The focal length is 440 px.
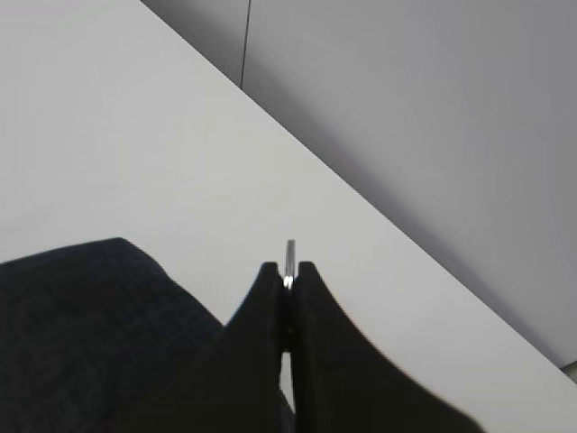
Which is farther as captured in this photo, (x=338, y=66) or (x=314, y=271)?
(x=338, y=66)

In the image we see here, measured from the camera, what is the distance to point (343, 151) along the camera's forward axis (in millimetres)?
506

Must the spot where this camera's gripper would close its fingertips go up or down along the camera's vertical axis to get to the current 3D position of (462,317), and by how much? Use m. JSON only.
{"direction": "down", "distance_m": 0.065}

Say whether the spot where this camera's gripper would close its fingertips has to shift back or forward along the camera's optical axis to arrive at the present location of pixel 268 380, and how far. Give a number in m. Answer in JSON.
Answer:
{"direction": "back", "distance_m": 0.053}

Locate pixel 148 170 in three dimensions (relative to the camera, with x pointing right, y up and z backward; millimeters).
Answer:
(-128, 27, -399)

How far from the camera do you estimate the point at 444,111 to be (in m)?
0.380

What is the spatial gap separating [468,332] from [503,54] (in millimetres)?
204

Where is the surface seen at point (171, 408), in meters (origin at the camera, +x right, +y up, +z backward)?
(-0.016, -0.028, -0.060)

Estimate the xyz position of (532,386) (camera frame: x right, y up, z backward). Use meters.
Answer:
(0.172, -0.132, -0.316)

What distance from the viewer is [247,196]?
0.397m

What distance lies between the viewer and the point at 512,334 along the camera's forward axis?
341 millimetres

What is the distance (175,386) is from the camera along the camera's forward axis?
0.067 metres

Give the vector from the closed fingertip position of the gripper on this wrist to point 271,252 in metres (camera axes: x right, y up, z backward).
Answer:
(-0.014, -0.017, -0.241)

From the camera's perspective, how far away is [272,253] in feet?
1.183

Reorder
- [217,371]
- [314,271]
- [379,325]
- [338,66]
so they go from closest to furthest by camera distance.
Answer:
[217,371], [314,271], [379,325], [338,66]

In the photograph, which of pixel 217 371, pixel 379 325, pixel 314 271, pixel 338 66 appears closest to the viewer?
pixel 217 371

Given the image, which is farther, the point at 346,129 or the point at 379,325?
the point at 346,129

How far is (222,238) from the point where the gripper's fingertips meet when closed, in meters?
0.247

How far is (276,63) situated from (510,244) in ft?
1.053

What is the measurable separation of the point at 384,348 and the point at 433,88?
0.216 meters

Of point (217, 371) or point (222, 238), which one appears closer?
point (217, 371)

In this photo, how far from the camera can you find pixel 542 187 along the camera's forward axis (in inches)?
13.36

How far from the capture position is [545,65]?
29.2cm

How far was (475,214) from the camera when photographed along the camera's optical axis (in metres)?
0.402

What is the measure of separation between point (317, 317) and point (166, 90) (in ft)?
1.428

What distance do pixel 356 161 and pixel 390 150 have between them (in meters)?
0.056
